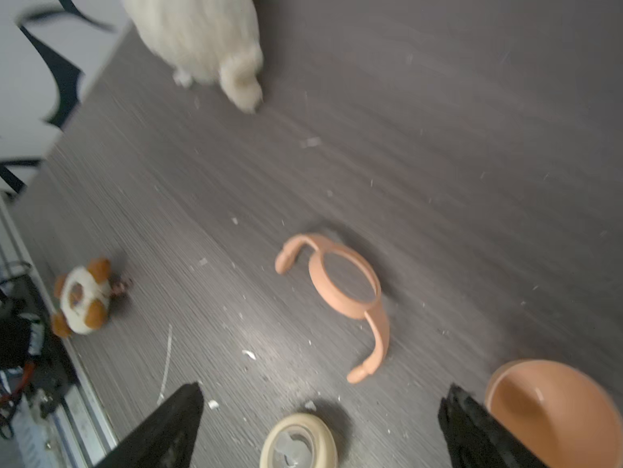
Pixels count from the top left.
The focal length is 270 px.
Q1. Would shifting the white plush dog at pixel [200, 34] a little to the left in the picture bring it closer to the brown-and-white plush toy at pixel [84, 290] there?
A1. yes

Q2. Which sideways nudge to the brown-and-white plush toy at pixel [84, 290] is the risky one with the white plush dog at pixel [200, 34] nearby, right or left from the camera's view?
A2. right

Q3. Which of the white plush dog at pixel [200, 34] or the brown-and-white plush toy at pixel [84, 290] sits with a smaller gap to the image's upper border?
A3. the white plush dog

